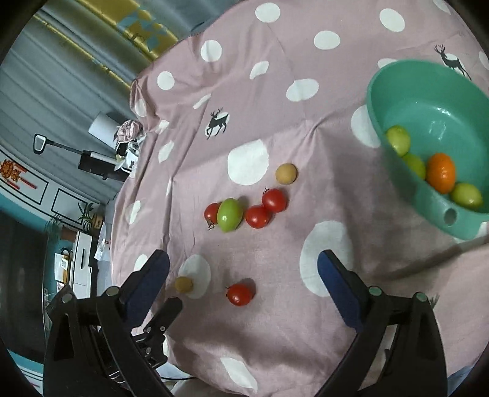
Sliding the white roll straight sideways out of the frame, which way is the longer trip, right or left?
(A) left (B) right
(B) right
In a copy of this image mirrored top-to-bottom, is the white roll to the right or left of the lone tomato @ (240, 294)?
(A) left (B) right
(A) left
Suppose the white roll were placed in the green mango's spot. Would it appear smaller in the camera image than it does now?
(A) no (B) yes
(A) no
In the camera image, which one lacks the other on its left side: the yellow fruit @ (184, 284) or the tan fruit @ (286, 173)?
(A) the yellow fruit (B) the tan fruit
(A) the yellow fruit
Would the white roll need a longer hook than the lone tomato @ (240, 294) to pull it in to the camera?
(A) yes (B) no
(A) yes
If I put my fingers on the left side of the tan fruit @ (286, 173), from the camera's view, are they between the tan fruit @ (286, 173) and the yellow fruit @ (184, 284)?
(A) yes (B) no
(A) yes
